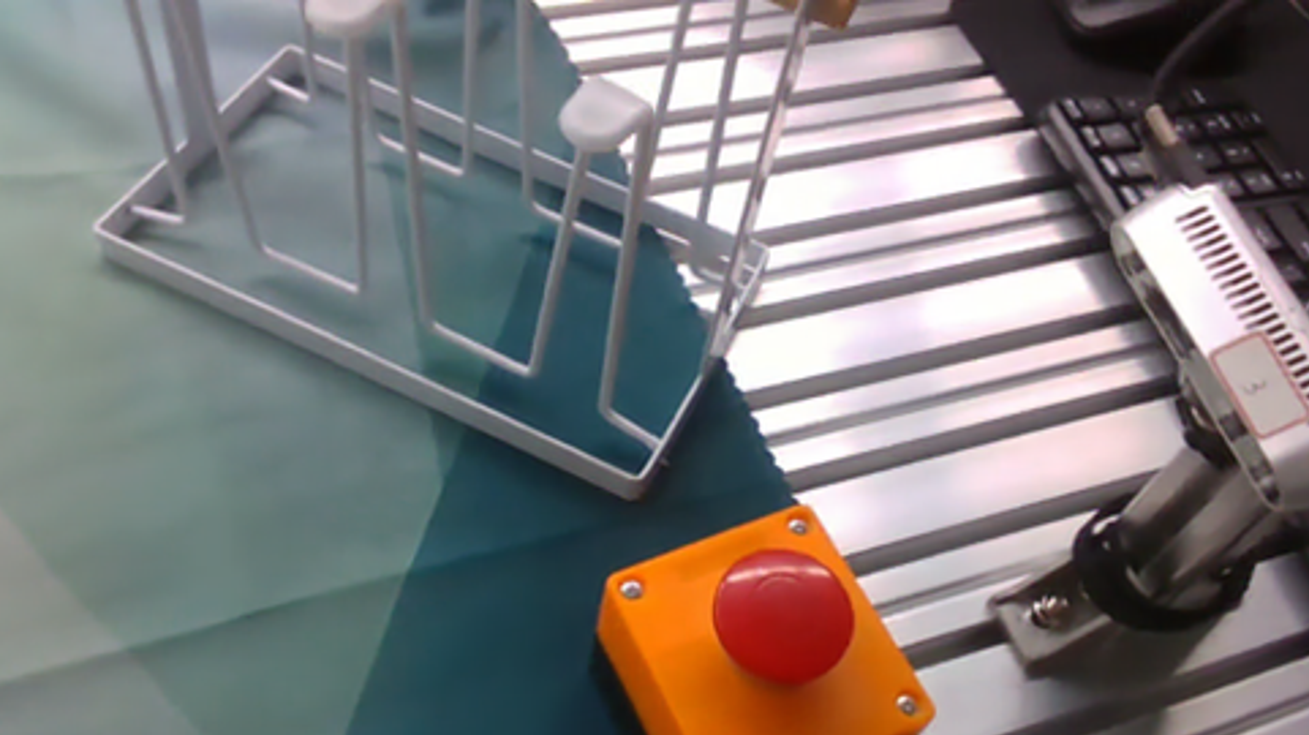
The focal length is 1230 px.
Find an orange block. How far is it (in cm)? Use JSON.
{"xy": [768, 679], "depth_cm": 33.2}
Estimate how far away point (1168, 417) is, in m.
0.514
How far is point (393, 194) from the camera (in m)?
0.511
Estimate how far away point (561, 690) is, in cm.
40.7
